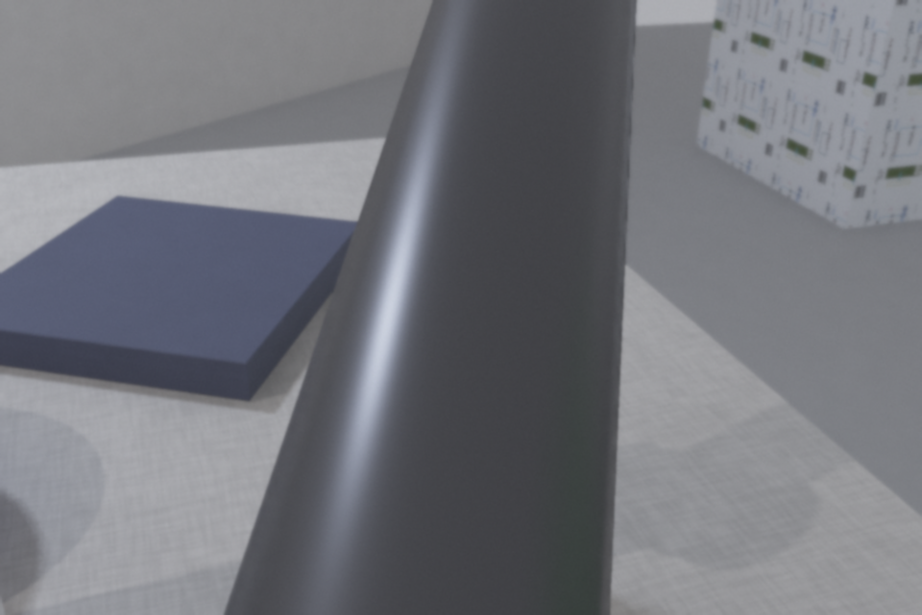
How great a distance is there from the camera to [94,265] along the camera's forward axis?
0.669m

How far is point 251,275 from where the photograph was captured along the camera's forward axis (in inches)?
26.09

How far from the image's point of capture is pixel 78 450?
0.526 meters

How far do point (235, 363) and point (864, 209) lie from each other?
2.561 m

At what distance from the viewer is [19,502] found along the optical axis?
0.487m

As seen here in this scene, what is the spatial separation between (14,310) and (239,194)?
0.290m

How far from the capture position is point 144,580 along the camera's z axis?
0.441 metres

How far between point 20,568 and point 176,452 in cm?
10.2

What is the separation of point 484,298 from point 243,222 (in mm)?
630

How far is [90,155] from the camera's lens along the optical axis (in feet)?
10.375

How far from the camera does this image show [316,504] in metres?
0.119

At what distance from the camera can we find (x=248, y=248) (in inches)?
27.63

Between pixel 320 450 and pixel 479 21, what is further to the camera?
pixel 479 21

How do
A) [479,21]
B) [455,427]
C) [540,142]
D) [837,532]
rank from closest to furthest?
[455,427] < [540,142] < [479,21] < [837,532]

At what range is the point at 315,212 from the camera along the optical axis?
835 millimetres

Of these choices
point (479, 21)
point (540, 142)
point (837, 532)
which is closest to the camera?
point (540, 142)

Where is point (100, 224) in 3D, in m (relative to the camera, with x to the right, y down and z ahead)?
(-0.266, -0.061, 0.733)

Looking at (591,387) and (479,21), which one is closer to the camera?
(591,387)

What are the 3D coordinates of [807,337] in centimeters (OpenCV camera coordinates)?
(76.9, 6.7, 220.8)

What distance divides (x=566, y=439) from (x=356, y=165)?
83.7 centimetres

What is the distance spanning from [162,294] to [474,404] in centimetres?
54.3

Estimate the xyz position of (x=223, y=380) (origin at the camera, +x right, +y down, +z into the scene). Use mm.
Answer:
(-136, 41, 569)

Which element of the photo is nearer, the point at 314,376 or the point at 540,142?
the point at 314,376
